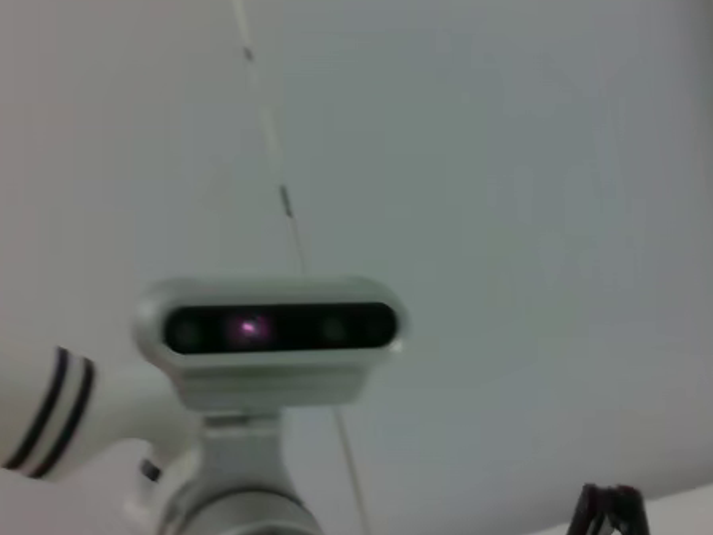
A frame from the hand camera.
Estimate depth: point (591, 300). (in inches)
About 31 in from the camera.
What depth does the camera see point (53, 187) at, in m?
I'd say 0.71 m.
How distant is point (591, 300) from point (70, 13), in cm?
Close to 46 cm.
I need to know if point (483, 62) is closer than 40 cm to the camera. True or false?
false
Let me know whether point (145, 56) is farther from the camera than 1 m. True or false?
false
